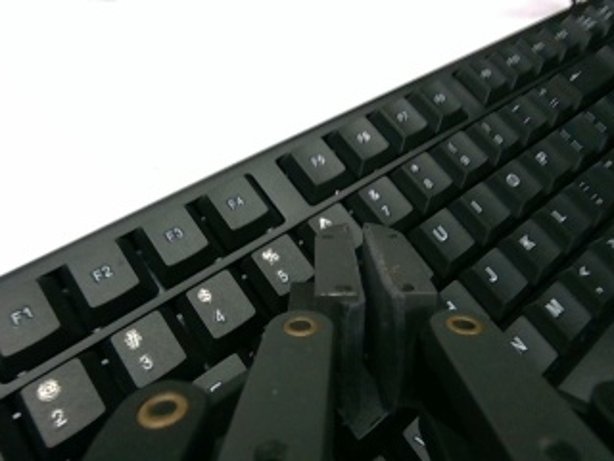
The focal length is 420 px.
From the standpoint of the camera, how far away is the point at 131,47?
167 mm

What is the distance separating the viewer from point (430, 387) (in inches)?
2.76

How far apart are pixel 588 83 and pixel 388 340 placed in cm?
16.0

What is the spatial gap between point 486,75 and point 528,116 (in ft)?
0.07

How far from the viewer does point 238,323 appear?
99 mm

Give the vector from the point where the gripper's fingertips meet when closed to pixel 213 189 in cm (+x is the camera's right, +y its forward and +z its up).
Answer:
(-4.0, 0.2, 1.8)

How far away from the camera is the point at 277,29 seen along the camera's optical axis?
0.19 metres

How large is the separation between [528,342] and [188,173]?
116 millimetres

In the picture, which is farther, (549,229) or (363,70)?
(363,70)

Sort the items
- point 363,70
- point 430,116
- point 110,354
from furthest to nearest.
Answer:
point 363,70 → point 430,116 → point 110,354

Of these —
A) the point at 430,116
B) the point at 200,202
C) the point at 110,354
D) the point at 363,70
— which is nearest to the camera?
the point at 110,354

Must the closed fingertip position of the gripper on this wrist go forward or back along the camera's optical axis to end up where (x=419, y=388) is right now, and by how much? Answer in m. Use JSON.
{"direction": "back", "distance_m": 0.038}

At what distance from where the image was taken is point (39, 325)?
0.301 ft

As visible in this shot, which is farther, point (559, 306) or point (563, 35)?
point (563, 35)

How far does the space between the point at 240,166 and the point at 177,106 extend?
51 millimetres

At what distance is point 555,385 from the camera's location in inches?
4.20

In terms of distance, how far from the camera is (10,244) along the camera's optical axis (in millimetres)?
121

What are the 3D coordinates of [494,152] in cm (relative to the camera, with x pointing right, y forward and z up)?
(6.5, 14.1, 2.7)

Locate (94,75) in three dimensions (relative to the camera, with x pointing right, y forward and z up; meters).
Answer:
(-0.079, 0.156, 0.058)

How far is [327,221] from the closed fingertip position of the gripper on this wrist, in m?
0.01

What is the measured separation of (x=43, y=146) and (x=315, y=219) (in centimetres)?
9.5

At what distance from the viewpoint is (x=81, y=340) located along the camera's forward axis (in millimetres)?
97

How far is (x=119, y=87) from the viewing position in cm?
15.6

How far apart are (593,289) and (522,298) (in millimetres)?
24

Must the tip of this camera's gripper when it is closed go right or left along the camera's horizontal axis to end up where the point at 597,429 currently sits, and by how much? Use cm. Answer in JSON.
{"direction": "right", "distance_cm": 2.4}

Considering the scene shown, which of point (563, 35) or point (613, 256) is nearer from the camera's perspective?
point (613, 256)

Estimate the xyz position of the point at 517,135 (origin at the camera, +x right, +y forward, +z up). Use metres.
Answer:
(0.076, 0.146, 0.034)
